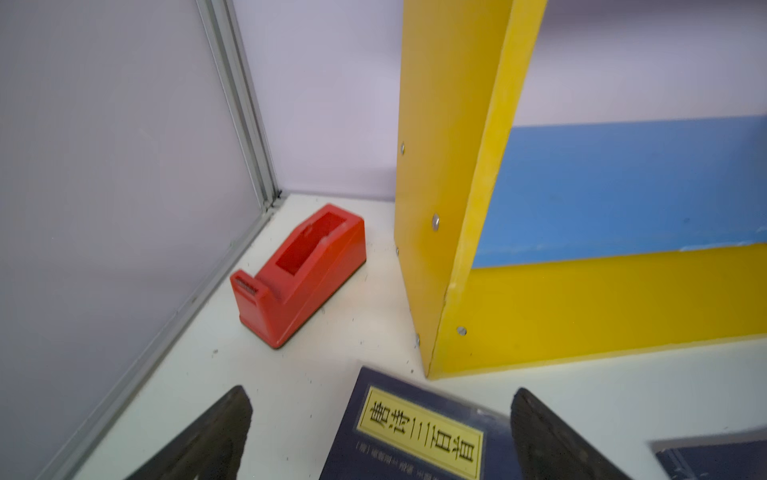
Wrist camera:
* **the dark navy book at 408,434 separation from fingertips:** 15.1 centimeters.
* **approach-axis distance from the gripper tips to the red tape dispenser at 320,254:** 18.8 centimeters.
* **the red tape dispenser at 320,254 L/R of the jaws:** Left.
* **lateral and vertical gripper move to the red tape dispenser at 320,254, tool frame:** Left by 6.2 centimeters and down by 4.9 centimeters.
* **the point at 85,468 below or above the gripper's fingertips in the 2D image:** Below.
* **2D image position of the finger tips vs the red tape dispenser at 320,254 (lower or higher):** Lower.
